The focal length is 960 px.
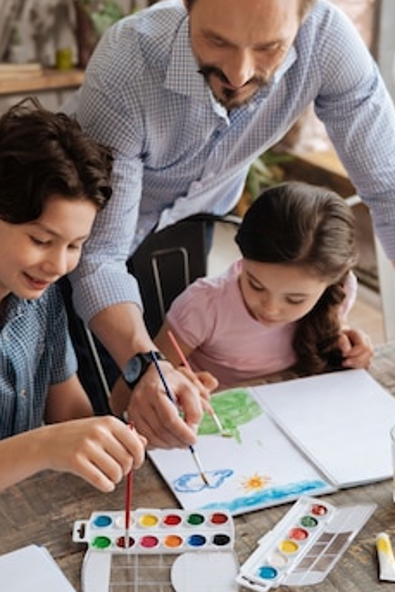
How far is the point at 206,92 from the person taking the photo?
1585 mm

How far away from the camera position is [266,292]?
163 cm

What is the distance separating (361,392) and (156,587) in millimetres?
541

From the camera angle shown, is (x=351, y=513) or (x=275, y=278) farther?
(x=275, y=278)

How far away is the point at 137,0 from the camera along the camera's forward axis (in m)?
4.59

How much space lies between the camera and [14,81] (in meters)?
4.07

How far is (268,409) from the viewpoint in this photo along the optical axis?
145 centimetres

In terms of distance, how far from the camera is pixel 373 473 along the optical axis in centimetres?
130

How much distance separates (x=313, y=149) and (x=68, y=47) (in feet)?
4.38

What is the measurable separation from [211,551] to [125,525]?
0.11 meters

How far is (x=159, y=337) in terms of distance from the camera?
173cm

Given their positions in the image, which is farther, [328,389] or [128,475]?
[328,389]

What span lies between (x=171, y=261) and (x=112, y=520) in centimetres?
90

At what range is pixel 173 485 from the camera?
4.14 feet

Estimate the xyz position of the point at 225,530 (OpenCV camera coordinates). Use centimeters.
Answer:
(3, 28, 118)

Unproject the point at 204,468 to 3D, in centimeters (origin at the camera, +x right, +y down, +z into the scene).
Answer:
(1, 23, 130)

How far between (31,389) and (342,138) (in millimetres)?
728

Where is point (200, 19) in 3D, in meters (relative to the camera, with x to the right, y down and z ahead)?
(0.01, -0.40, 1.39)

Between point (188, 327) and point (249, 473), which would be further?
point (188, 327)

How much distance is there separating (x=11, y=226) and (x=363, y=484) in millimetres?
576

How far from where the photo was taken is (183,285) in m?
2.06
